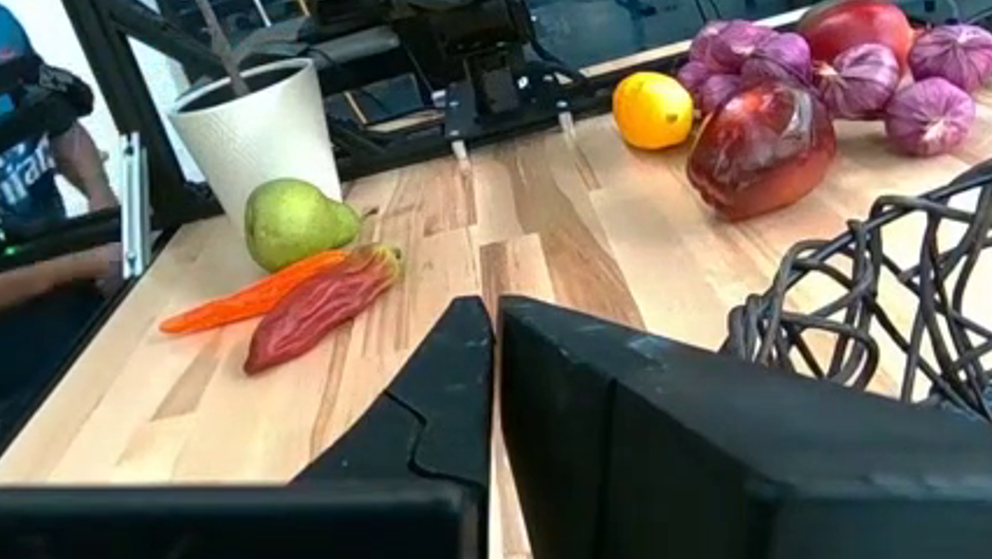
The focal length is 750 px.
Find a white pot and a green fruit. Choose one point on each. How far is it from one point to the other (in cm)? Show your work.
White pot: pixel (254, 138), depth ~ 60.2 cm
Green fruit: pixel (301, 222), depth ~ 56.8 cm
Difference across the image ~ 7.9 cm
Depth difference = 60.2 - 56.8 = 3.4 cm
Distance = sqrt(difference across the image**2 + depth difference**2) = sqrt(7.9**2 + 3.4**2) = 8.6 cm
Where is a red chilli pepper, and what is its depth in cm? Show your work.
Pixel: (338, 292)
Opposite edges: (245, 362), (395, 249)
Size in the image = sqrt((395 - 245)**2 + (362 - 249)**2) = 188 px
Physical size ~ 12.8 cm
Depth = focal length * physical size / size in the image = 750 * 12.8 / 188 = 51.1 cm
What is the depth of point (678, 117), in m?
0.585
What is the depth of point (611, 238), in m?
0.503
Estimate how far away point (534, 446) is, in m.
0.084
